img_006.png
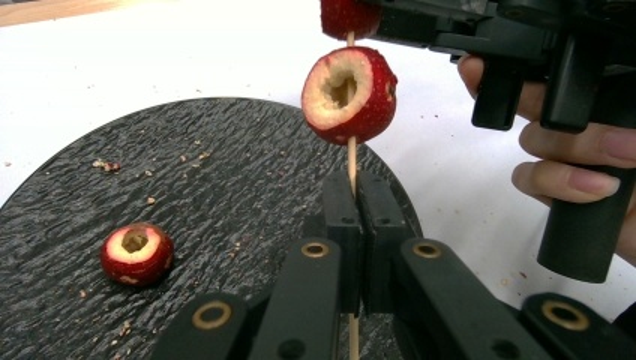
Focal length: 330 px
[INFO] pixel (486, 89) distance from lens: 14 cm
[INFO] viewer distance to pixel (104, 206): 17 cm
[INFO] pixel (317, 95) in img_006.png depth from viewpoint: 9 cm
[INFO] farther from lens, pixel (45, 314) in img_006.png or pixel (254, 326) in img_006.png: pixel (45, 314) in img_006.png
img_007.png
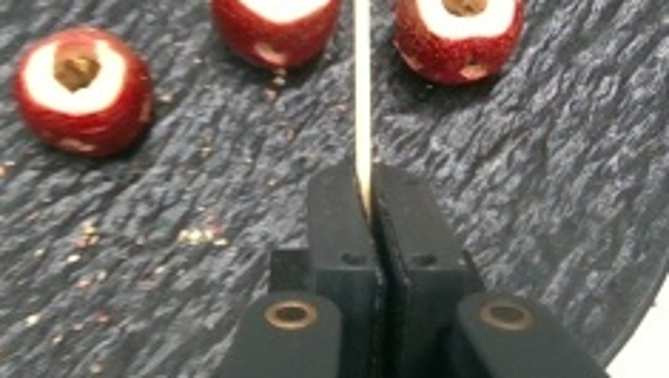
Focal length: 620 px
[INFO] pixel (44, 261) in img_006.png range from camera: 14 cm
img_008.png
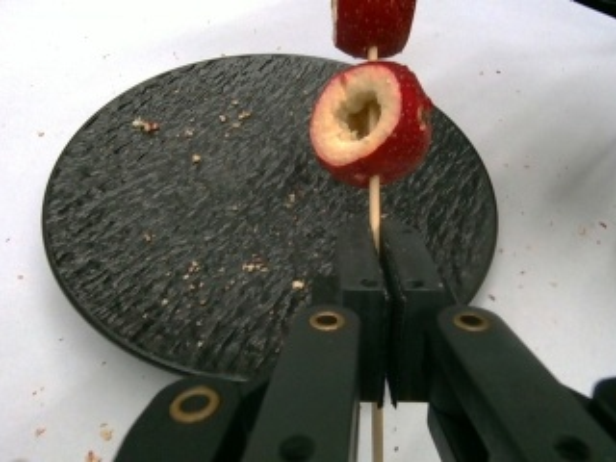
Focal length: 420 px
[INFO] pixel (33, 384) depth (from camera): 16 cm
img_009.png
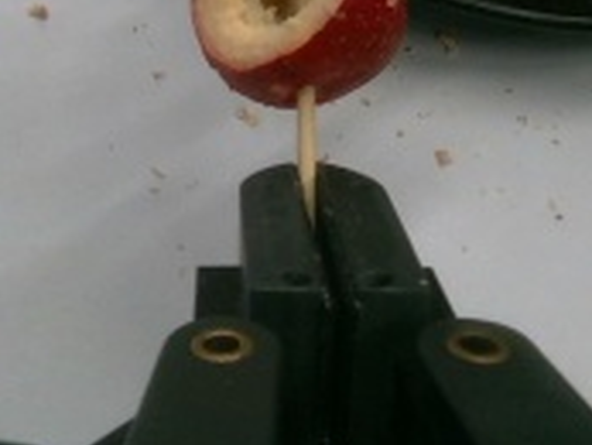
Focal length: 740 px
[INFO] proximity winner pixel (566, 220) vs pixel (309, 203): pixel (309, 203)
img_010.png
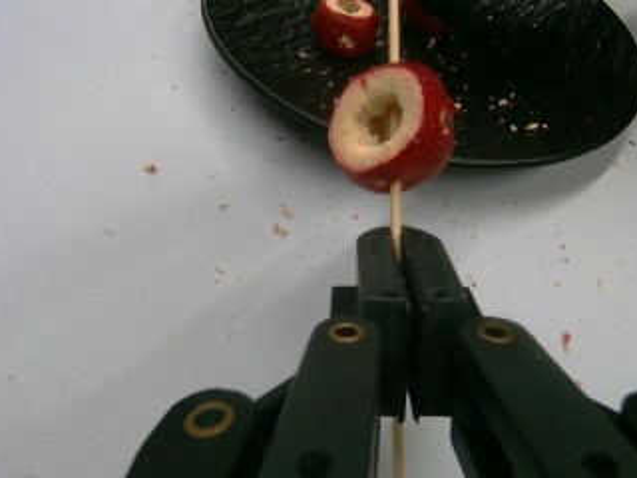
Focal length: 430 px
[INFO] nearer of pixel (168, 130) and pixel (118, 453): pixel (118, 453)
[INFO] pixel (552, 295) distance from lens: 14 cm
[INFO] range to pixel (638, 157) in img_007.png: 15 cm
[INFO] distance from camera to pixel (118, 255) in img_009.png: 14 cm
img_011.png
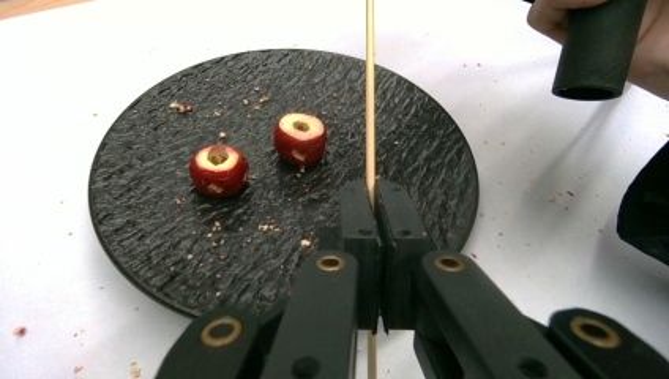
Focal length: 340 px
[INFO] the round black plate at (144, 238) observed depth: 16 cm
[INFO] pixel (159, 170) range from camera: 19 cm
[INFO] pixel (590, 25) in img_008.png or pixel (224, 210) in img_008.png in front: pixel (224, 210) in img_008.png
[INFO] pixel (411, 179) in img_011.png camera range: 20 cm
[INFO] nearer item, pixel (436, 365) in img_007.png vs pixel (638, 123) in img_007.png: pixel (436, 365) in img_007.png
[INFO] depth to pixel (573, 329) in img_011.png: 5 cm
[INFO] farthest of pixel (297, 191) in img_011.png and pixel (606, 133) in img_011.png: pixel (606, 133) in img_011.png
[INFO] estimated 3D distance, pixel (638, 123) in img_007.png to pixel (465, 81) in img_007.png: 4 cm
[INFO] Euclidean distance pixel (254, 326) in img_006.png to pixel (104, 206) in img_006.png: 15 cm
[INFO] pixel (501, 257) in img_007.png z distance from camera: 14 cm
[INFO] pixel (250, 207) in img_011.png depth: 18 cm
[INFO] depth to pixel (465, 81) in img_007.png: 15 cm
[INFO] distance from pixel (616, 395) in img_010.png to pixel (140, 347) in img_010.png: 14 cm
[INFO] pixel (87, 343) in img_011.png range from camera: 14 cm
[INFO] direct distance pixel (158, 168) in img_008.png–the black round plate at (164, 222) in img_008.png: 4 cm
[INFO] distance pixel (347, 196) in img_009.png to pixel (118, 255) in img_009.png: 6 cm
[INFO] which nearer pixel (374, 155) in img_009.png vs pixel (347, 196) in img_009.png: pixel (347, 196) in img_009.png
